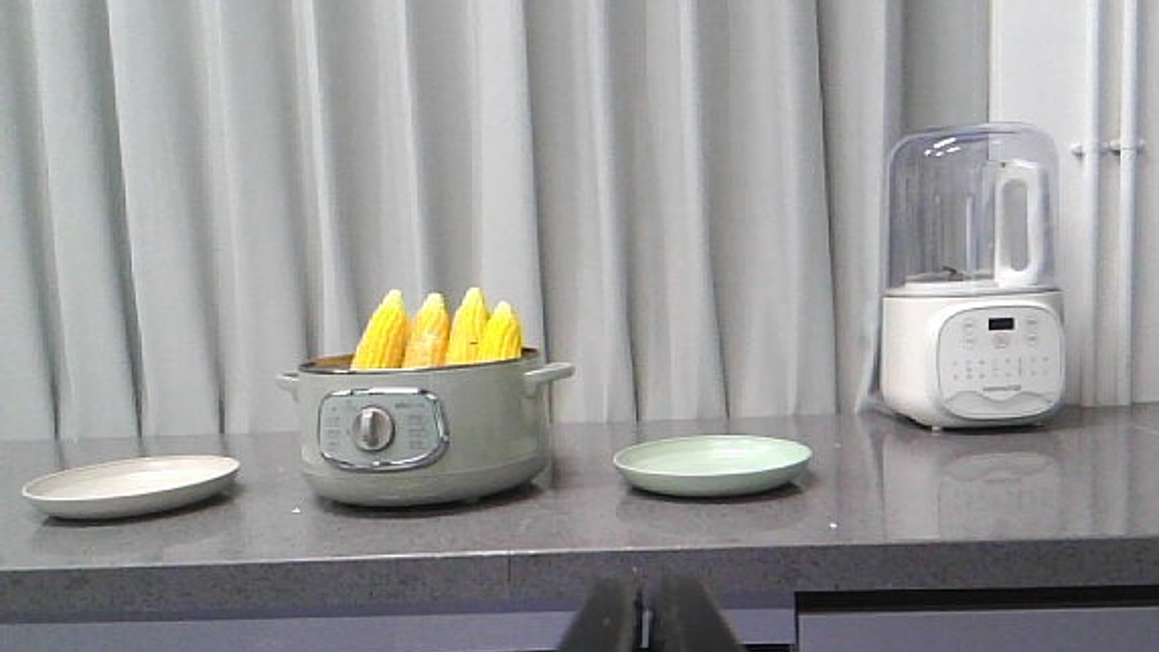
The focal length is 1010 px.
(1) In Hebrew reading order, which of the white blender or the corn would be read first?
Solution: The white blender.
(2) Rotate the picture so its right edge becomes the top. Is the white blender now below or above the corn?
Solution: Above.
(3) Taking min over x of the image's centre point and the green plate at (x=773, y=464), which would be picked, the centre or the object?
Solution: The centre.
